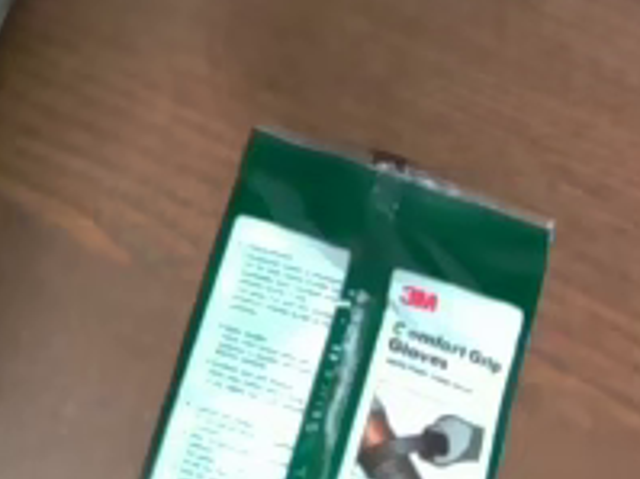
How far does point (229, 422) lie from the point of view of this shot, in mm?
427
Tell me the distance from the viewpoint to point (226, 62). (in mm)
460
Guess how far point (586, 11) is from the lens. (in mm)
495
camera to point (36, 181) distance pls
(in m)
0.437
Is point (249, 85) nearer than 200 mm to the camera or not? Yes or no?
No.
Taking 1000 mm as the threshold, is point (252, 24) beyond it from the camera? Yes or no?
No.
